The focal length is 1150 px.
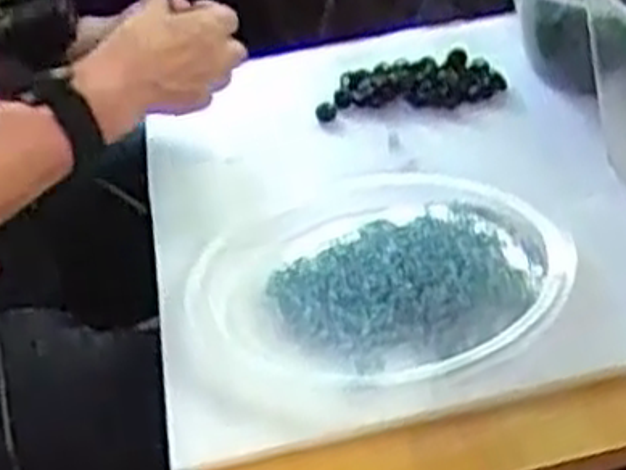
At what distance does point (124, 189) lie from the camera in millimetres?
886

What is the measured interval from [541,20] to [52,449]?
20.51 inches

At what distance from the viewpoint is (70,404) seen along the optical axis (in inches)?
32.68

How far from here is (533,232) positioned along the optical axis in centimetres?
75.0

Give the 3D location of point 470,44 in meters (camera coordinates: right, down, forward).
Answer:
(0.141, -0.171, 1.018)

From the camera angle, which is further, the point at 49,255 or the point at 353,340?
the point at 49,255

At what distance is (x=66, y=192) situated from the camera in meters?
0.85

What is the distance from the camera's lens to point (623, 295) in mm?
700

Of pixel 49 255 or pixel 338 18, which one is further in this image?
pixel 338 18

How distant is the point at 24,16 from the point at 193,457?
20.15 inches

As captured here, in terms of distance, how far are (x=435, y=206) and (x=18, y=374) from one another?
0.31 m

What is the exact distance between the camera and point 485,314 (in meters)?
0.67

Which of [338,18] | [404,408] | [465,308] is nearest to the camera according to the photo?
[404,408]

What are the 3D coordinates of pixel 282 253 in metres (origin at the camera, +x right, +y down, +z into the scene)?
(-0.019, 0.012, 0.749)

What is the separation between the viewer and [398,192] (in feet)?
2.62

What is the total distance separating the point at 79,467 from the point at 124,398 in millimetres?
57

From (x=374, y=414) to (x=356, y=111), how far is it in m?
0.41

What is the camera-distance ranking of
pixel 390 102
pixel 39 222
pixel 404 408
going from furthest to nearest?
1. pixel 390 102
2. pixel 39 222
3. pixel 404 408

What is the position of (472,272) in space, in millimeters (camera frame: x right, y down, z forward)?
(99, 24, 710)

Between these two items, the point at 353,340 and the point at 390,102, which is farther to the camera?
the point at 390,102

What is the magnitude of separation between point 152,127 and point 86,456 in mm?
242

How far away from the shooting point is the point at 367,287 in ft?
2.29

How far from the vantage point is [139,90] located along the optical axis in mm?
819
